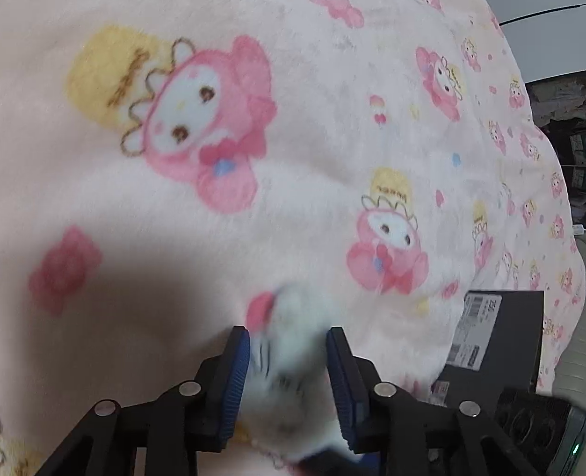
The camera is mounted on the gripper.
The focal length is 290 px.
* **pixel (390, 369) depth (from camera):** 183 mm
* **pixel (145, 126)-pixel (455, 47) closer to camera:** Pixel (145, 126)
* **measured distance pixel (269, 151) to pixel (455, 47):** 356 mm
